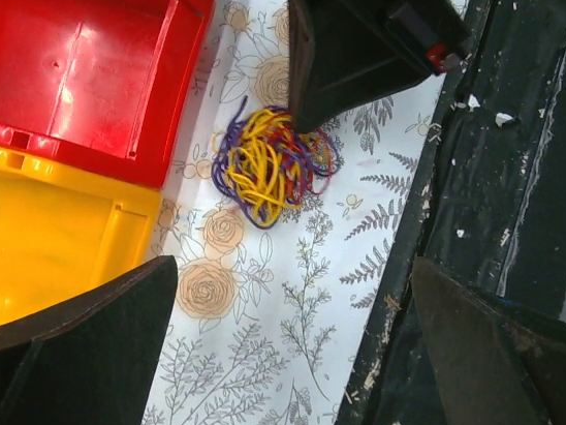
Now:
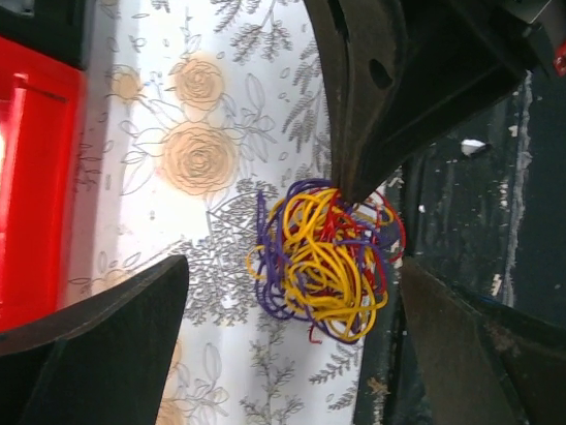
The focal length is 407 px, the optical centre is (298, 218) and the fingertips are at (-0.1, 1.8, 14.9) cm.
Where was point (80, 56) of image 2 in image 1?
out of view
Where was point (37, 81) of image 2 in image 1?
out of view
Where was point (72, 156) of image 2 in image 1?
[196, 63]
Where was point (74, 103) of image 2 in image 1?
[205, 22]
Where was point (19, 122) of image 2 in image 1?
[168, 25]
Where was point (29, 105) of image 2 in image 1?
[178, 14]
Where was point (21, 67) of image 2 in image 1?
out of view
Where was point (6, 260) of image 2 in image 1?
[142, 127]
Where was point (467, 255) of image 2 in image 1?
[484, 208]
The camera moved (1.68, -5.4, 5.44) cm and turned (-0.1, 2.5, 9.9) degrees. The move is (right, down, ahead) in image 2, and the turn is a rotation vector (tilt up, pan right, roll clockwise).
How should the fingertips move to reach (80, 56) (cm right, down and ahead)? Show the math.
Match in image 1: out of view, so can't triangulate
Depth ~ 18.2 cm
Right of the camera ~ -9.9 cm
Down from the camera ~ -7.4 cm
From the fingertips = (right, down, depth) - fingertips = (-9.9, -7.4, 18.2) - (-0.1, 1.8, 14.9) = (-9.8, -9.2, 3.3) cm
Is that point where the fingertips would close? no
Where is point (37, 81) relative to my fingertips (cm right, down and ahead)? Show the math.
Match in image 1: out of view, so can't triangulate
Depth ~ 16.7 cm
Right of the camera ~ -10.9 cm
Down from the camera ~ -5.7 cm
From the fingertips = (right, down, depth) - fingertips = (-10.9, -5.7, 16.7) - (-0.1, 1.8, 14.9) = (-10.8, -7.5, 1.8) cm
Is that point where the fingertips would close? no
